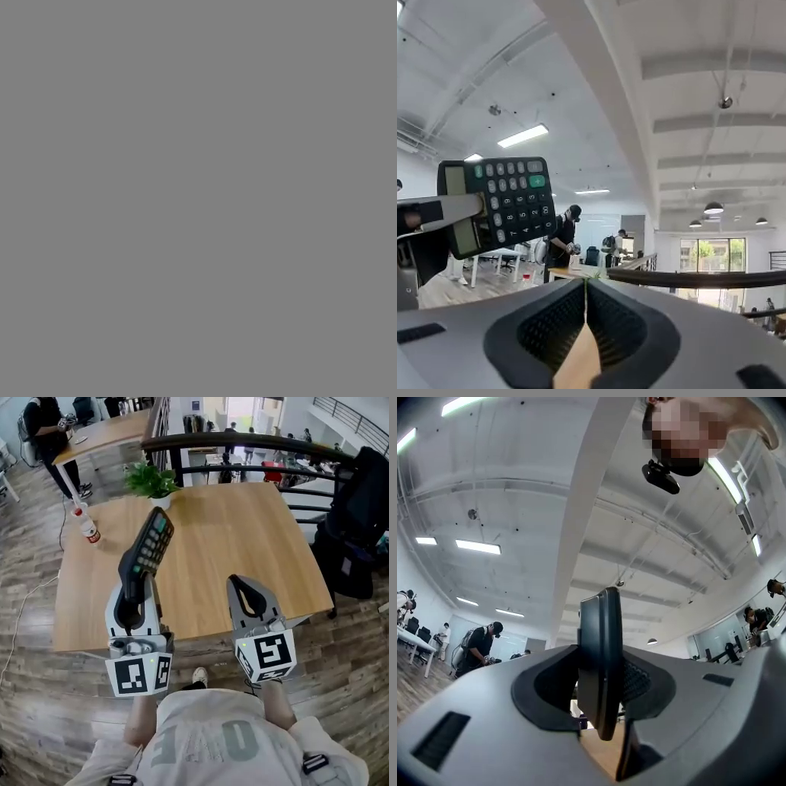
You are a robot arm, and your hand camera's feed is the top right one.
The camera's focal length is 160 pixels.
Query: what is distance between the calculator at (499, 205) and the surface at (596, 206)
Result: approx. 659 centimetres
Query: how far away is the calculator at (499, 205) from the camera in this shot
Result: approx. 17 centimetres
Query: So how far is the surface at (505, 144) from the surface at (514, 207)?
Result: approx. 332 centimetres
